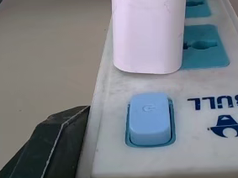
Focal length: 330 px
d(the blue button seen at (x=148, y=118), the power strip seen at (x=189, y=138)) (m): 0.011
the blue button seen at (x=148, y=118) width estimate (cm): 1.2
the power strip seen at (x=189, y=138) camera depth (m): 0.082
